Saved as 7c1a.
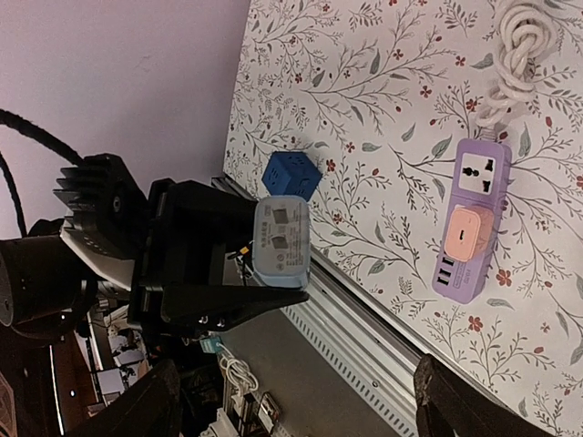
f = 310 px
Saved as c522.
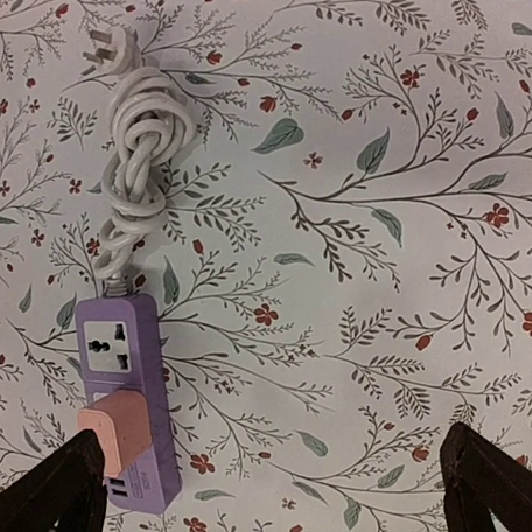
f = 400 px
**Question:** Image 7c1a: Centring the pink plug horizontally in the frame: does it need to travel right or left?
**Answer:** left

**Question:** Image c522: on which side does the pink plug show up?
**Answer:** left

